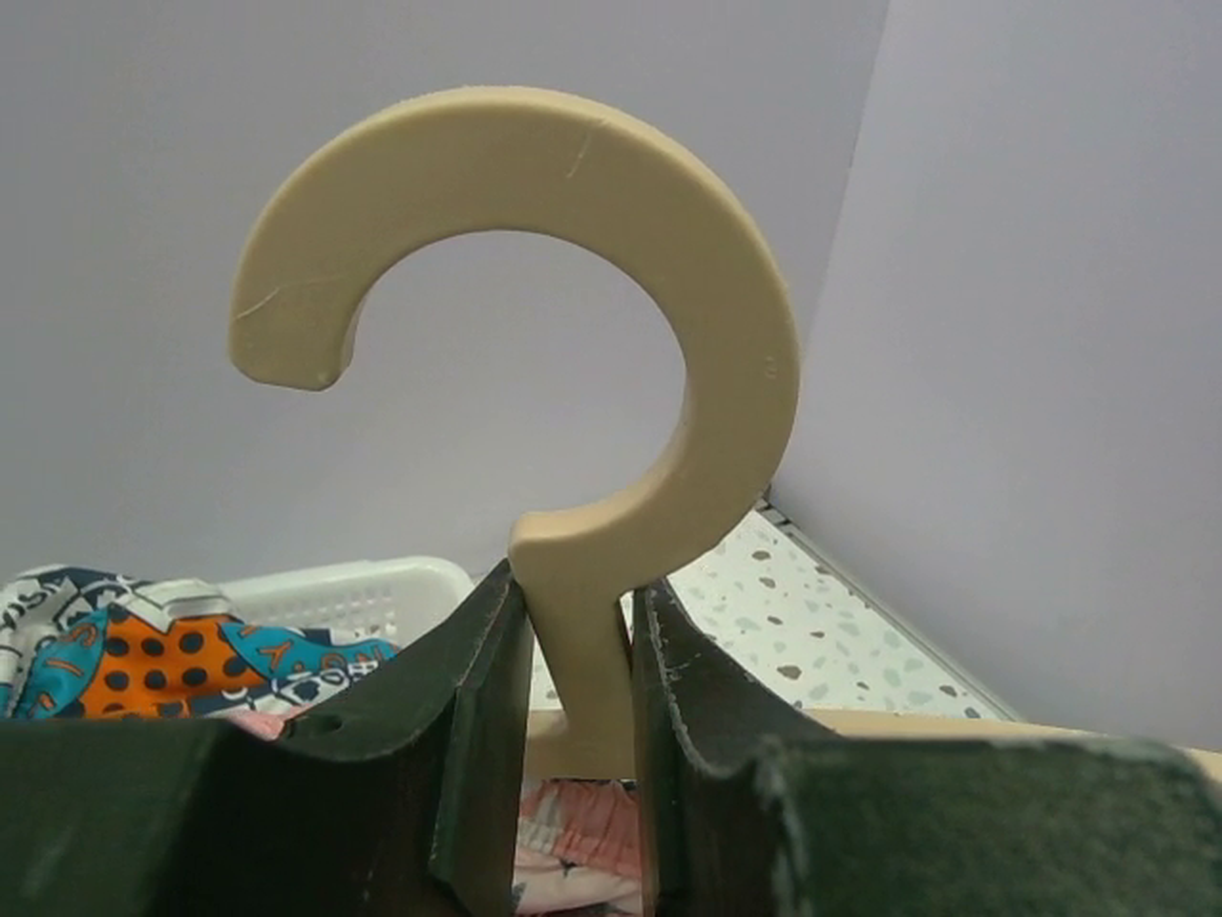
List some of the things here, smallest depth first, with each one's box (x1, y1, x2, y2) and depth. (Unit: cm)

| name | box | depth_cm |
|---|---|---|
| colorful patterned cloth | [0, 567, 643, 917] | 39.2 |
| white plastic laundry basket | [221, 556, 474, 646] | 51.5 |

